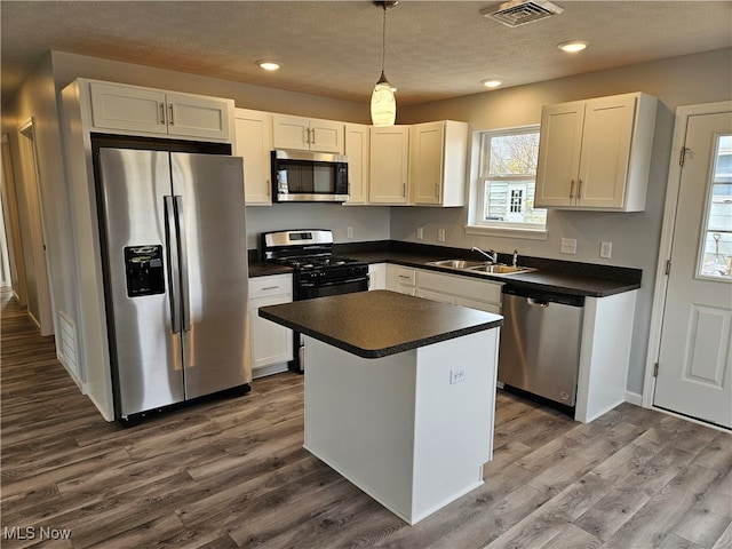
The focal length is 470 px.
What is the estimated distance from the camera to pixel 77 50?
3.05 metres

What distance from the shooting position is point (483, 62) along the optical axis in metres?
3.24

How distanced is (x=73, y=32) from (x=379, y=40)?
5.77 ft

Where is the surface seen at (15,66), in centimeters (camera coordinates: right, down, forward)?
(-255, -151, 341)

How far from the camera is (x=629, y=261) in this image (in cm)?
339

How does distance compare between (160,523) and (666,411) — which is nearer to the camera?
(160,523)

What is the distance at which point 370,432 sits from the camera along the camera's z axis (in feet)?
7.68

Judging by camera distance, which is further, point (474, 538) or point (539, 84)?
point (539, 84)

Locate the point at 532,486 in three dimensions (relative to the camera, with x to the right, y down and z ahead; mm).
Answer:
(872, 1112, 2453)

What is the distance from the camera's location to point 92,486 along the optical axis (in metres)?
2.43

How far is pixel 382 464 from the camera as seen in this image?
2.29 m

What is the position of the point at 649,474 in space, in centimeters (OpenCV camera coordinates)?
(156, 110, 258)

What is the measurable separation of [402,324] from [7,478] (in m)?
2.26

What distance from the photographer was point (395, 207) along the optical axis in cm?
525

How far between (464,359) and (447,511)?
29.1 inches

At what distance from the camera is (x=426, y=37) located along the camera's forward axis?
272cm

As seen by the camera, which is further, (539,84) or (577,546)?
(539,84)

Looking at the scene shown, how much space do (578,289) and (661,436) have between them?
106cm

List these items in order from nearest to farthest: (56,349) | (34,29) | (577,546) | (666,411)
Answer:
(577,546)
(34,29)
(666,411)
(56,349)

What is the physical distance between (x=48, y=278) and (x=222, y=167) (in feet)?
7.76

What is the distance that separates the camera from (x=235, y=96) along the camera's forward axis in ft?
13.1

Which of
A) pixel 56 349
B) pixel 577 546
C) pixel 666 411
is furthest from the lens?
pixel 56 349

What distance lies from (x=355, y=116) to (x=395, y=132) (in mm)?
573
